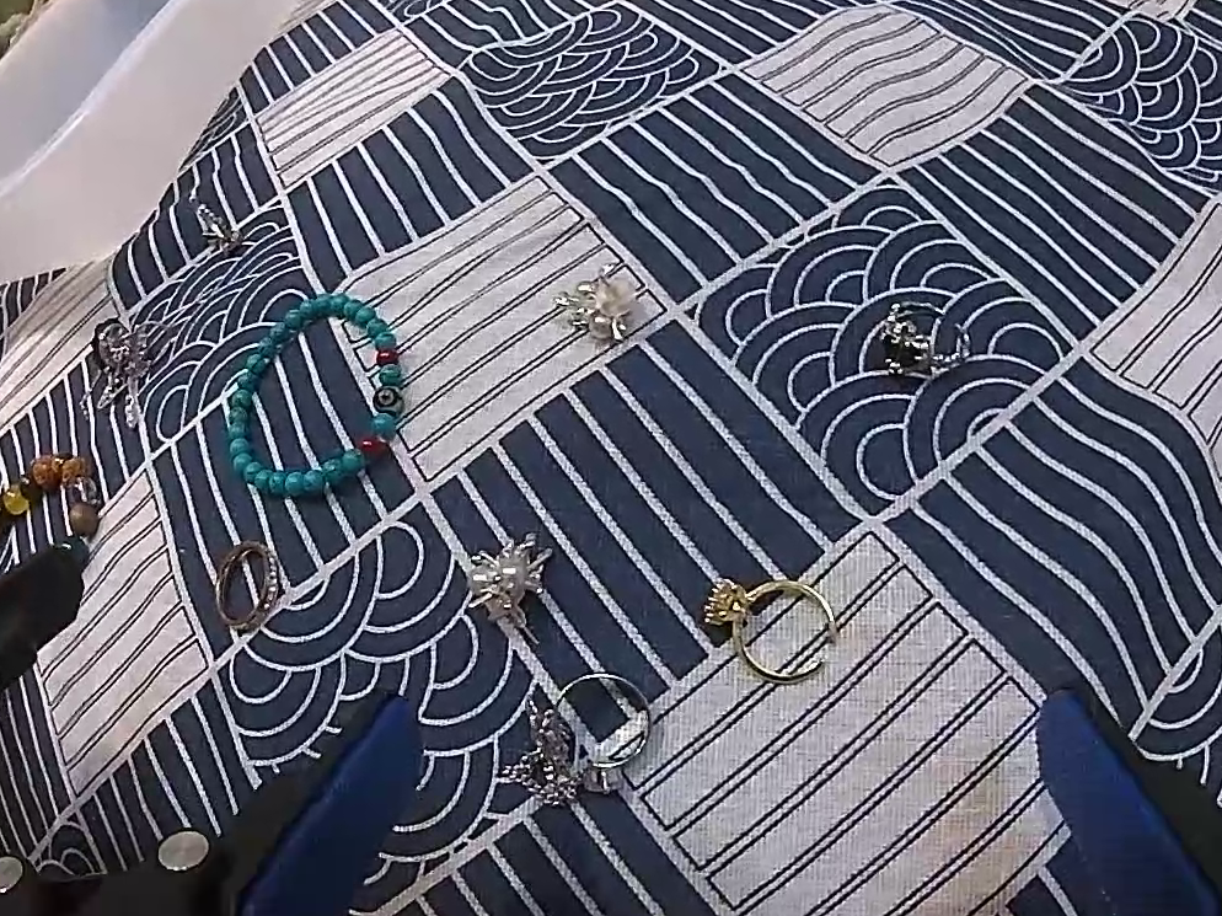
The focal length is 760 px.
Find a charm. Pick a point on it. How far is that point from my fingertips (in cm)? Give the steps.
Where the fingertips would meet: at (730, 682), depth ≈ 12.9 cm
Charm: at (499, 578), depth ≈ 15.0 cm
Ahead = object depth − fingertip depth = 15.0 − 12.9 = 2.1 cm
Right of the fingertips ≈ -4.7 cm
Down from the fingertips ≈ -1.5 cm
Straight-line distance = √(ahead² + right² + down²) = √(2.1² + (-4.7)² + (-1.5)²) = 5.4 cm
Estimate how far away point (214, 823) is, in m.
0.140
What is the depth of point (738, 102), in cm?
22.1
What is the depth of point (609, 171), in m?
0.210
